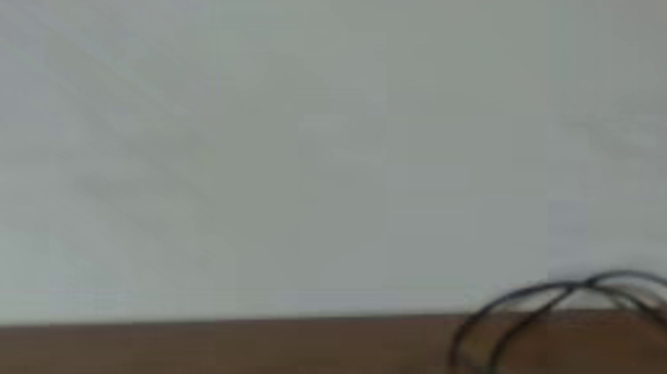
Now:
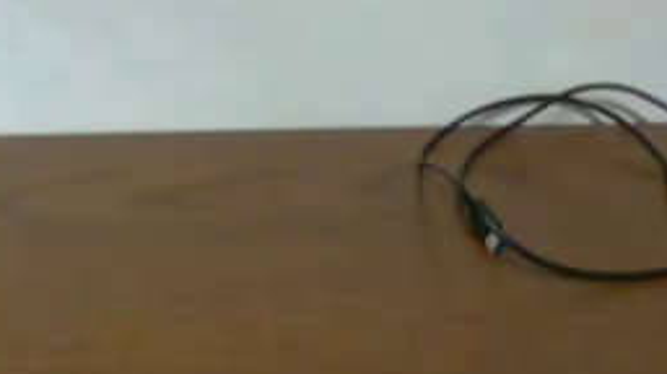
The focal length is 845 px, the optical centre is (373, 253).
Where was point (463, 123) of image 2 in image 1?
[492, 309]
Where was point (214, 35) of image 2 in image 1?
[255, 230]
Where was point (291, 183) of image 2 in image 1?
[328, 372]
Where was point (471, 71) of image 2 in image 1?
[497, 260]
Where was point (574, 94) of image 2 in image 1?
[598, 281]
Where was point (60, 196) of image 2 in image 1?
out of view
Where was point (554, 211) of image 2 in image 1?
out of view
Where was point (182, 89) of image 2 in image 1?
[225, 280]
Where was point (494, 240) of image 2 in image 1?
out of view
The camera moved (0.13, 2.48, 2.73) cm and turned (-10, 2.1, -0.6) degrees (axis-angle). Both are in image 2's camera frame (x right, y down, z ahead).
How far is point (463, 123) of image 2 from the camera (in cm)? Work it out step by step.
In image 1: (492, 309)
Lens distortion: small
Corrected for the turn = (492, 309) rotated by (10, -2.1, 0.6) degrees = (461, 162)
Shift in y = 162 - 123 = 39 px
Pixels from centre = 162 - 253 = -91 px
Depth = (focal length * move down - pixels from centre * move ahead) / shift = (845 * 2.48 - (-91) * 2.73) / 39 = (2095.6 - (-248.43)) / 39 = 2344.03 / 39 = 60.1 cm
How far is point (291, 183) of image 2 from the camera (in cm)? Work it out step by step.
In image 1: (328, 372)
Lens distortion: small
Corrected for the turn = (328, 372) rotated by (10, -2.1, 0.6) degrees = (297, 223)
Shift in y = 223 - 183 = 40 px
Pixels from centre = 223 - 253 = -30 px
Depth = (focal length * move down - pixels from centre * move ahead) / shift = (845 * 2.48 - (-30) * 2.73) / 40 = (2095.6 - (-81.9)) / 40 = 2177.5 / 40 = 54.4 cm
